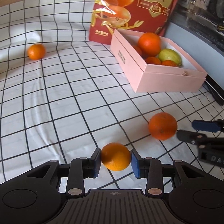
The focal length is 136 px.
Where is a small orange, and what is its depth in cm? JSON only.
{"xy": [115, 156], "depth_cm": 12.7}
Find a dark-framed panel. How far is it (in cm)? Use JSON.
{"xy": [219, 76], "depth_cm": 29.1}
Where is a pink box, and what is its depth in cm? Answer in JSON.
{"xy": [159, 79], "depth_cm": 24.5}
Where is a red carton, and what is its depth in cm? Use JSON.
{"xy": [132, 16], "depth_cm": 30.2}
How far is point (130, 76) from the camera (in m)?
0.267
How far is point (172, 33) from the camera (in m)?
0.386
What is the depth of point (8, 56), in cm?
23.5
